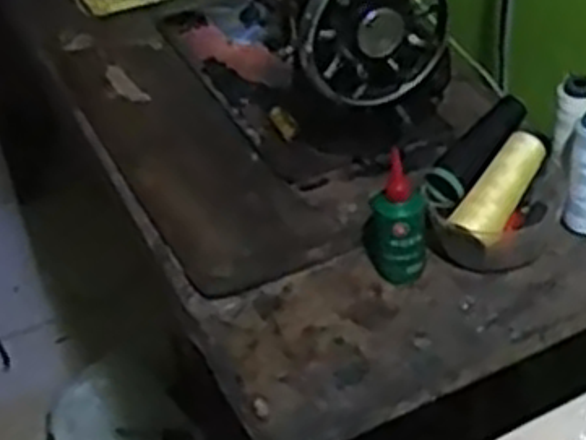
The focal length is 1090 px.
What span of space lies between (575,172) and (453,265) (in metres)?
0.128

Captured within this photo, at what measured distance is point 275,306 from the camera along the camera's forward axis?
2.956 feet

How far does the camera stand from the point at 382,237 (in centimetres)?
87.5

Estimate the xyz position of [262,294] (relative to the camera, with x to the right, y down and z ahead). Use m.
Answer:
(-0.022, 0.060, 0.908)

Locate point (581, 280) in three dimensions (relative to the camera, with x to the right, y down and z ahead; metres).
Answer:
(0.242, 0.051, 0.892)

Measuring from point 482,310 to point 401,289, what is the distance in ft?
0.230

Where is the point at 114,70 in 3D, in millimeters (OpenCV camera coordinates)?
(-179, -155, 1157)

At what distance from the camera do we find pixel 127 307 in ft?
6.203

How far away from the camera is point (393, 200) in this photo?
866 millimetres

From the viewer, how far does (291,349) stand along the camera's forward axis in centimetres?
86.8

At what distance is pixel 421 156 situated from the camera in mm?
1015

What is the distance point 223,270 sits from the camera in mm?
912

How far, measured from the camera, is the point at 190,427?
161.4 cm

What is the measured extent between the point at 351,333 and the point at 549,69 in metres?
0.349

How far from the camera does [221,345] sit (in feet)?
2.890
